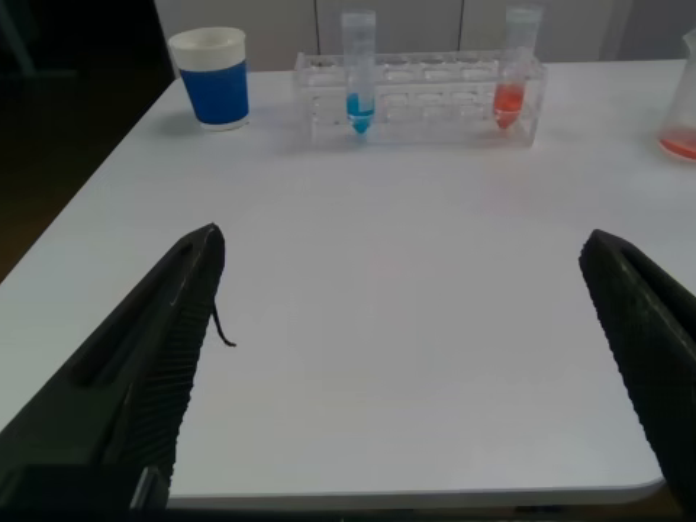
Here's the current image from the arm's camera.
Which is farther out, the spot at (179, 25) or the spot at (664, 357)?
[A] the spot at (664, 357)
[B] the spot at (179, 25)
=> B
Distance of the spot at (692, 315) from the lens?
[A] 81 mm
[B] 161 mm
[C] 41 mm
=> A
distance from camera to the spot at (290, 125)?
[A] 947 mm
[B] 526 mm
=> B
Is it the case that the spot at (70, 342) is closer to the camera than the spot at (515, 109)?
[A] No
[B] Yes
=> B
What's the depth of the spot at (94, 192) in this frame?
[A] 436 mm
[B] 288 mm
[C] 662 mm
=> A
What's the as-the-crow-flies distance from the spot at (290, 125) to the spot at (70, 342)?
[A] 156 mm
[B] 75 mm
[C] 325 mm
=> C
